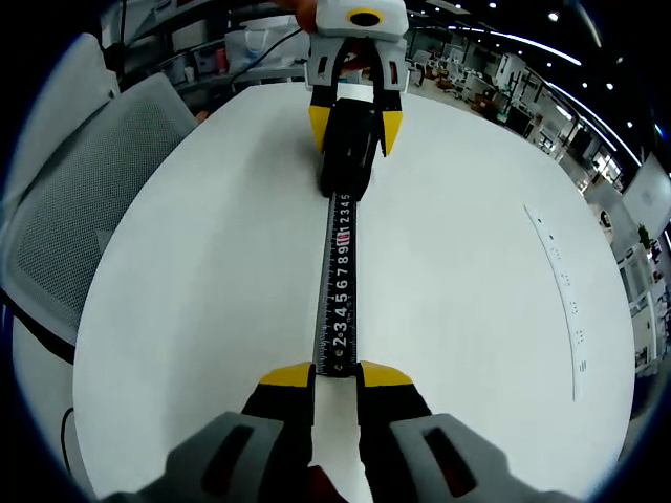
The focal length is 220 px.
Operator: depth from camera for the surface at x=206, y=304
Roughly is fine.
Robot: 14 cm
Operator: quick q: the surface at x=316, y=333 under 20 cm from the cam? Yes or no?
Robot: yes
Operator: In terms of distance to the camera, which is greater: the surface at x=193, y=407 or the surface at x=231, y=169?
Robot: the surface at x=231, y=169
